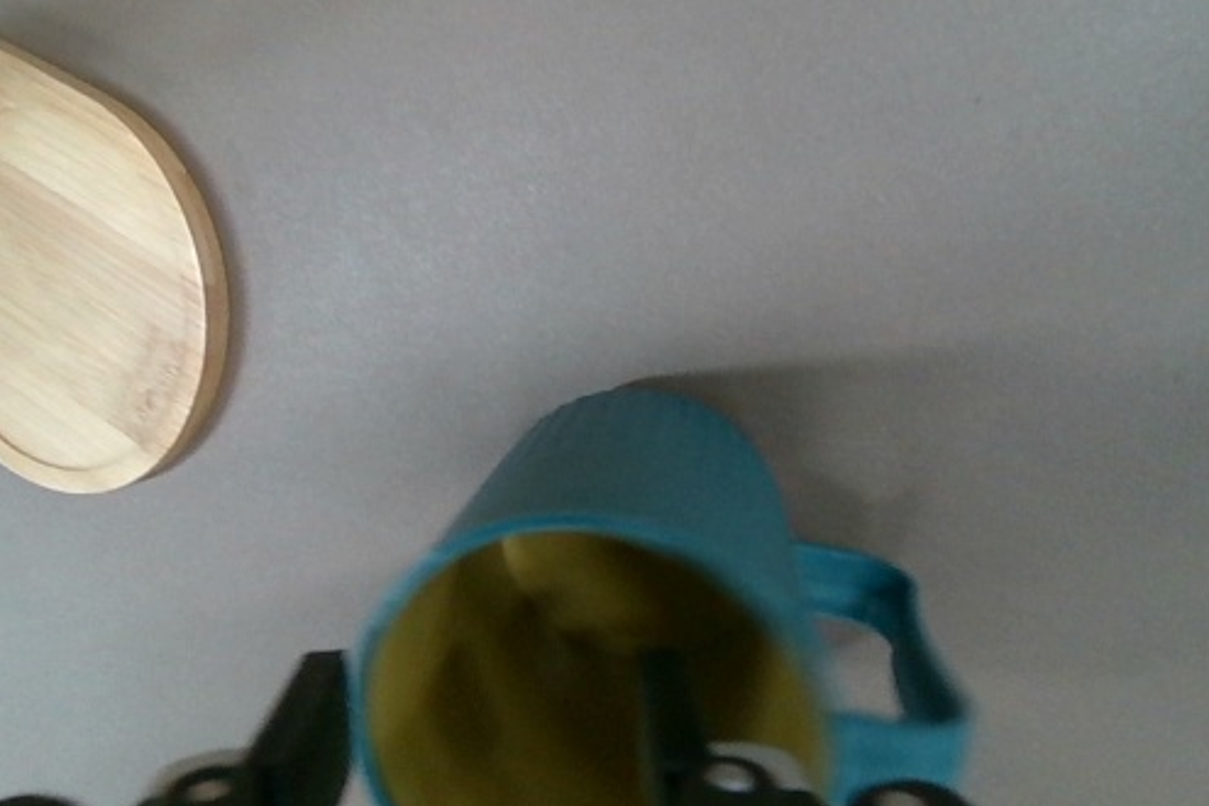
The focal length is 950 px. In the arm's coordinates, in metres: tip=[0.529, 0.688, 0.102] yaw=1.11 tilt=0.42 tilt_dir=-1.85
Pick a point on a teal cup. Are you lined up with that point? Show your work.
Teal cup: pixel (494, 714)
Going straight down, the gripper lands at: (640, 528)
Gap right in the image ≈ -0.014 m
Gap up in the image ≈ -0.024 m
Image right, in the arm's axes = (cos(yaw), sin(yaw)) = (cos(1.11), sin(1.11)) = (0.445, 0.896)
Image up, in the arm's axes = (-sin(yaw), cos(yaw)) = (-0.896, 0.445)
Move = gap right × image right + gap up × image up = -0.014 × (0.445, 0.896) + (-0.024) × (-0.896, 0.445) = (0.015, -0.023) m
New position = tip + move = (0.529, 0.688) + (0.015, -0.023) = (0.544, 0.665) m
Length of the move = √(0.015² + (-0.023)²) = 0.027 m
Lined up (within 0.02 m)? 0.027 ≥ 0.02, so no
